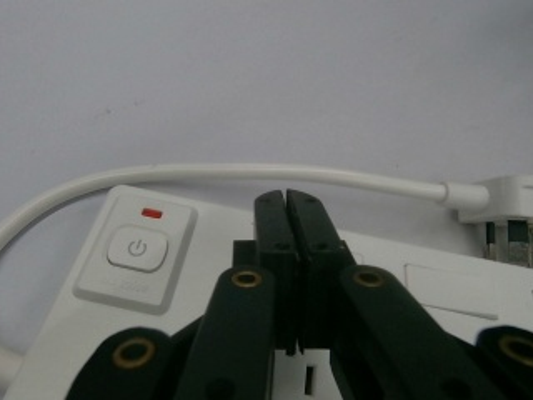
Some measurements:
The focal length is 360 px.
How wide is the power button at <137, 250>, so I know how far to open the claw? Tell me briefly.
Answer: For the power button at <137, 250>, the width is 1.7 centimetres.
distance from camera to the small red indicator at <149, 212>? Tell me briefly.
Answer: The estimated depth of the small red indicator at <149, 212> from the camera is 12.2 centimetres.
